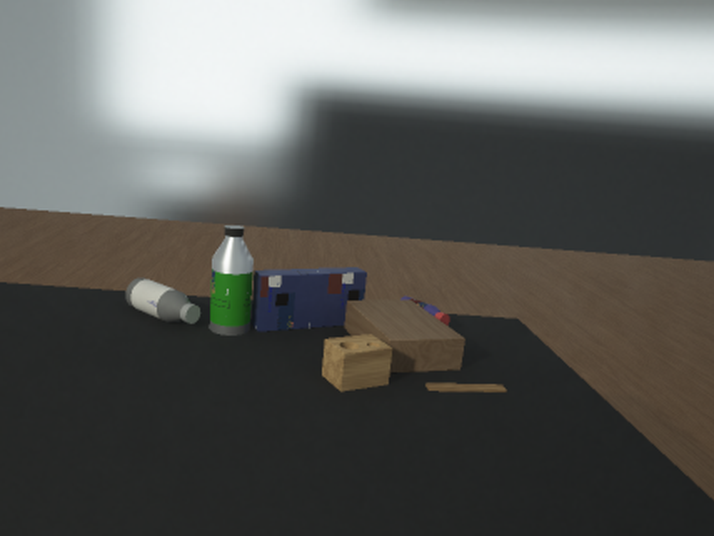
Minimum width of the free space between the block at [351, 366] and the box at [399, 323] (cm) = 1.9cm
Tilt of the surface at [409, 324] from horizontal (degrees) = 0°
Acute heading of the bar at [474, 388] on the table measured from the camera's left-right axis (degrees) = 11°
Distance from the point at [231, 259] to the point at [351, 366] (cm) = 26.5cm
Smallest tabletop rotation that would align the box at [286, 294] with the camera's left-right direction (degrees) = 28°
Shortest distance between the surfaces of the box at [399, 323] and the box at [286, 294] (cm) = 1.2cm
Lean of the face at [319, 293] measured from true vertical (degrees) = 0°
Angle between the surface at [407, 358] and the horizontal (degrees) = 90°
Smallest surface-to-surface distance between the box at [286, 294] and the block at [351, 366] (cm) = 17.5cm
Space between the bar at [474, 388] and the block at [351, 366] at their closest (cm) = 5.2cm
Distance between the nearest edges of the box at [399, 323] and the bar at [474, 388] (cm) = 4.5cm
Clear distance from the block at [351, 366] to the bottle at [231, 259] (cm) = 18.3cm
